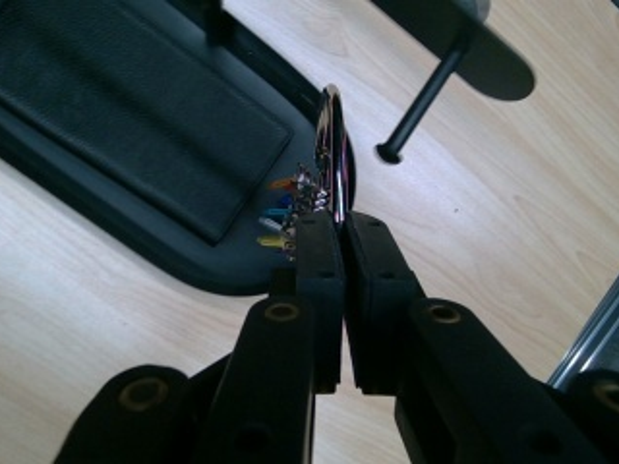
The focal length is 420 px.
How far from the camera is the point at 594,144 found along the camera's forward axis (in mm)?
349

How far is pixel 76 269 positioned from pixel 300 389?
27.3 centimetres

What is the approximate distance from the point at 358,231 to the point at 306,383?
0.181ft

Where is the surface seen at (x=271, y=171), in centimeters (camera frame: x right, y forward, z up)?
(-2.7, 29.8, 4.3)

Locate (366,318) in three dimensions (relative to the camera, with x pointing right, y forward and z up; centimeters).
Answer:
(1.1, 8.2, -1.7)

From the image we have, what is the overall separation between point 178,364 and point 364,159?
20.1cm

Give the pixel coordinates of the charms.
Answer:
(283,213)

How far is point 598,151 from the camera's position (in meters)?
0.350

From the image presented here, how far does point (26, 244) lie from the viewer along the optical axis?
0.897 feet

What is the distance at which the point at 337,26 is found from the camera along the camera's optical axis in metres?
0.302

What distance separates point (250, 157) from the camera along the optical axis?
29.5cm

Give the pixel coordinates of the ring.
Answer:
(337, 145)

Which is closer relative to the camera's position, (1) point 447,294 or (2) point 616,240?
(1) point 447,294

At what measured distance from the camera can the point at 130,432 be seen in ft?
0.164

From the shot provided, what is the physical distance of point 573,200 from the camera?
0.348m

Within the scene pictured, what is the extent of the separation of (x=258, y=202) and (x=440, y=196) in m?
0.140

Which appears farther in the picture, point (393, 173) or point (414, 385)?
point (393, 173)

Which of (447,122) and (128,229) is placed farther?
(447,122)

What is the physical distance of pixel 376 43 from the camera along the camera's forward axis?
12.13 inches
